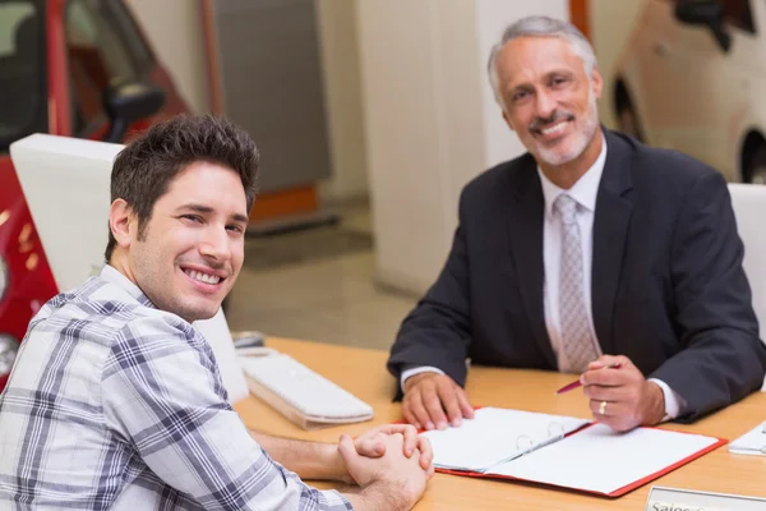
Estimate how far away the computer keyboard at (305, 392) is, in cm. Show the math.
Edge pixels: (237, 349), (356, 422)
Physical size ≈ 27.9 cm
Size in pixels = sqrt((356 - 237)^2 + (422 - 349)^2) = 140 px
Focal length ≈ 1250 px
Distance from the camera = focal length * physical size / size in pixels = 1250 * 27.9 / 140 = 249.1 cm
